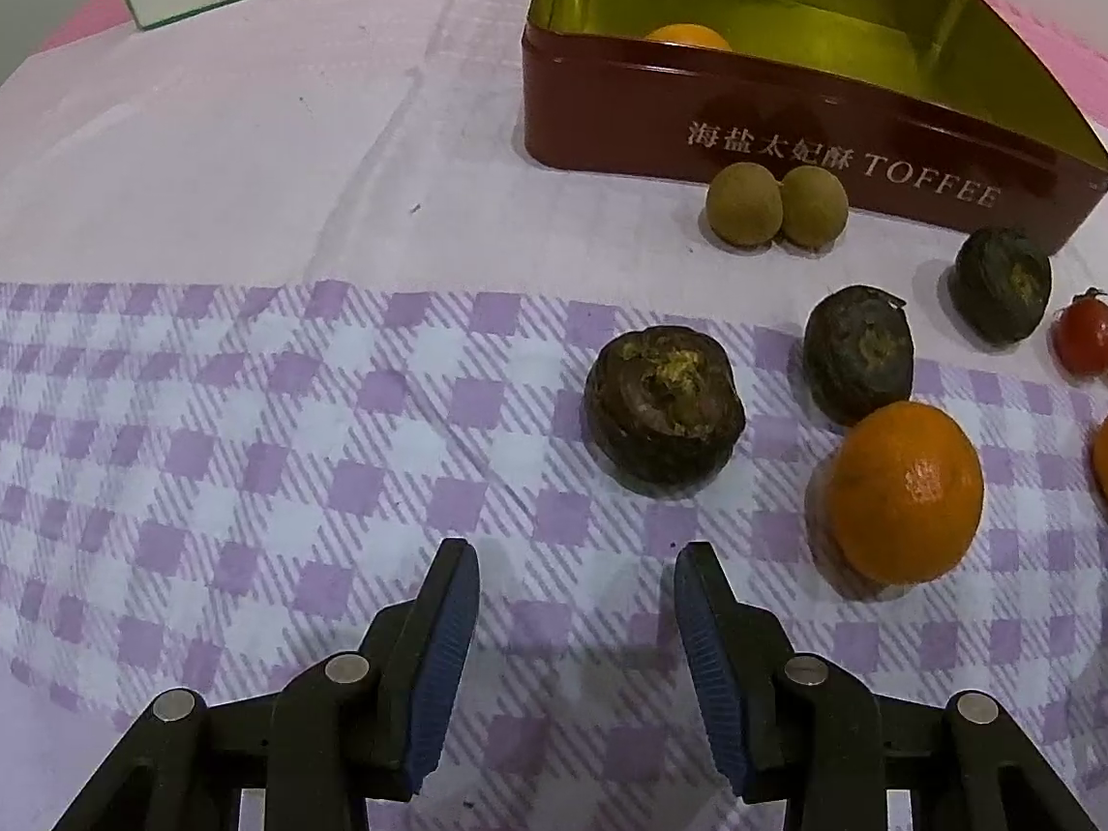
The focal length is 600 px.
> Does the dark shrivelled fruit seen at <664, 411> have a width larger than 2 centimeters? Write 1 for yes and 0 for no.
1
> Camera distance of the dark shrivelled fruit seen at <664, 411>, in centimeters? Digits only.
12.8
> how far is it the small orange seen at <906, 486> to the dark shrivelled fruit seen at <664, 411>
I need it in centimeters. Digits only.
5.5
